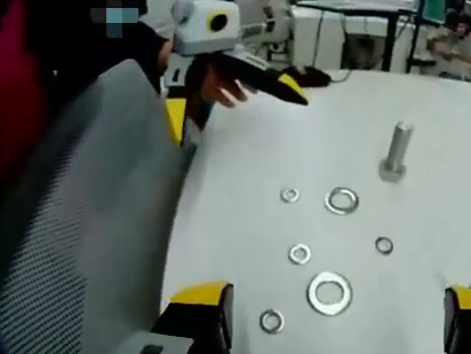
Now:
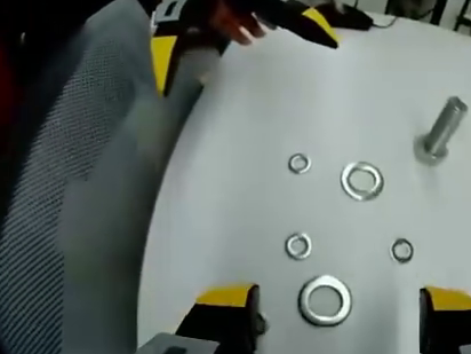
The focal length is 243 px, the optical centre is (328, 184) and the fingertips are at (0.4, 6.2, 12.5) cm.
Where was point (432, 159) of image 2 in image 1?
[395, 176]
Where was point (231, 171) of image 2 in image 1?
[234, 206]
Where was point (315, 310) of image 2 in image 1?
[322, 302]
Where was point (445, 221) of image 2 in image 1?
[415, 219]
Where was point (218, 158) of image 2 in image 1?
[221, 198]
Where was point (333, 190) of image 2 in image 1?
[319, 211]
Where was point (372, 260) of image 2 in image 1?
[361, 256]
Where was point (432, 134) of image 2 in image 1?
[390, 156]
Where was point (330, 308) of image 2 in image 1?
[335, 299]
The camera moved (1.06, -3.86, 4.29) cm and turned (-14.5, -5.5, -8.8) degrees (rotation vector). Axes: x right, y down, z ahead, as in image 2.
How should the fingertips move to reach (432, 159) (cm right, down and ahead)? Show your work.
Match in image 1: (395, 176)
Lens distortion: small
With the camera's turn undone = (395, 176) rotated by (14.5, 5.5, 8.8) degrees = (429, 125)
Shift in y = 125 - 159 = -34 px
Pixels from centre = 125 - 184 = -59 px
Depth = (focal length × move down - pixels from centre × move ahead) / shift = (243 × (-3.86) - (-59) × 4.29) / (-34) = (-937.98 - (-253.11)) / (-34) = -684.87 / (-34) = 20.1 cm
Right of the camera ≈ 9.2 cm
Down from the camera ≈ -2.1 cm
Offset = (right, down, depth) - fingertips = (9.2, -2.1, 20.1) - (0.4, 6.2, 12.5) = (8.8, -8.3, 7.6) cm
Would the fingertips close on that exact spot? no
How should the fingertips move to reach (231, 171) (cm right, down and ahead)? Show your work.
Match in image 1: (234, 206)
Lens distortion: small
With the camera's turn undone = (234, 206) rotated by (14.5, 5.5, 8.8) degrees = (261, 132)
Shift in y = 132 - 171 = -39 px
Pixels from centre = 132 - 184 = -52 px
Depth = (focal length × move down - pixels from centre × move ahead) / shift = (243 × (-3.86) - (-52) × 4.29) / (-39) = (-937.98 - (-223.08)) / (-39) = -714.9 / (-39) = 18.3 cm
Right of the camera ≈ -7.8 cm
Down from the camera ≈ -1.0 cm
Offset = (right, down, depth) - fingertips = (-7.8, -1.0, 18.3) - (0.4, 6.2, 12.5) = (-8.2, -7.2, 5.8) cm
Would the fingertips close on that exact spot? no
